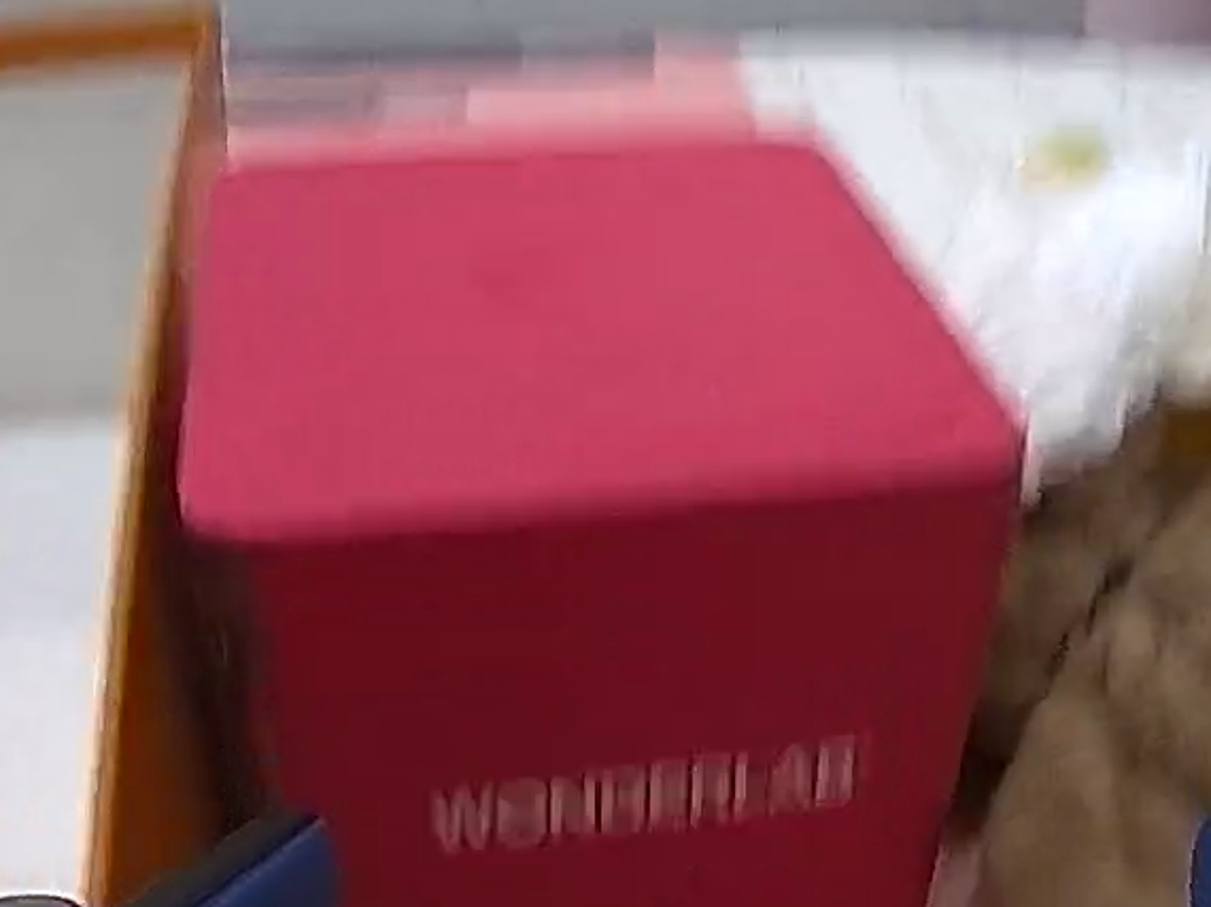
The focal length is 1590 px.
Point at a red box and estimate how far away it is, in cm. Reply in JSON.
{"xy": [598, 493], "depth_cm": 20.1}
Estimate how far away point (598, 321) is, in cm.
23.7
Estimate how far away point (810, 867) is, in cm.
25.6
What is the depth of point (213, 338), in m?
0.226
